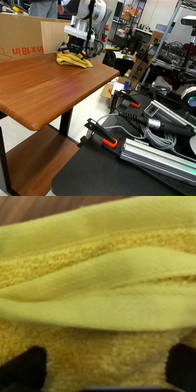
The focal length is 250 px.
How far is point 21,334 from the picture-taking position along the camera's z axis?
0.13m

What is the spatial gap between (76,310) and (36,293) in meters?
0.02

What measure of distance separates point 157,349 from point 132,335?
0.050ft

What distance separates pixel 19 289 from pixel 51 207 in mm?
49

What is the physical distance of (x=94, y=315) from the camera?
0.404 feet

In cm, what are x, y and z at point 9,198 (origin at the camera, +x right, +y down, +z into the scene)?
(-4.7, -5.1, 13.0)

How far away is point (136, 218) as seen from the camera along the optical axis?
0.430 ft

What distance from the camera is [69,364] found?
0.14 meters

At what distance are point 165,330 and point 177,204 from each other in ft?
0.20

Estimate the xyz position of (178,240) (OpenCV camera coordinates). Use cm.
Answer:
(3.9, -2.7, 13.6)

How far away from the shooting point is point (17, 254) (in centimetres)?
12.6

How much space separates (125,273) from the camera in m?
0.13

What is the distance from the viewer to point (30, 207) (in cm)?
13.3

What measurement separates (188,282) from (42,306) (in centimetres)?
7.2

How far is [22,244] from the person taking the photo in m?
0.12

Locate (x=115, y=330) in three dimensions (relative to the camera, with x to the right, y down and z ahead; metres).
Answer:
(0.009, 0.019, 0.132)

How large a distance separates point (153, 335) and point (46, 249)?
2.77 inches

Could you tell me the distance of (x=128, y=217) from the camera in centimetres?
13.0
